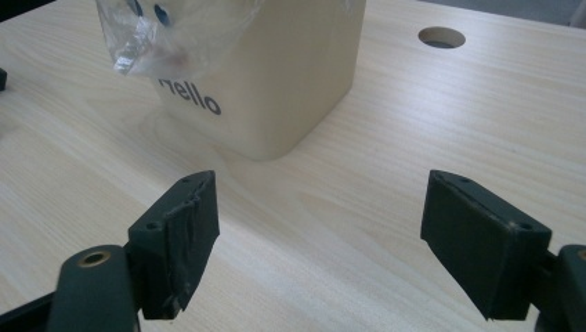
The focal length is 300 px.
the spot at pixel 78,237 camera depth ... 201 mm.
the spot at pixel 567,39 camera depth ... 318 mm.
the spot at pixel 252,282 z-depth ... 175 mm.
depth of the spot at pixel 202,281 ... 177 mm.
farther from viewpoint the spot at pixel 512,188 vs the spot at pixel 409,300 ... The spot at pixel 512,188.
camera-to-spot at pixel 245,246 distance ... 189 mm.
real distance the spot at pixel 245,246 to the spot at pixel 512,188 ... 184 mm.
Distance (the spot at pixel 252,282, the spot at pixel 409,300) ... 88 mm.
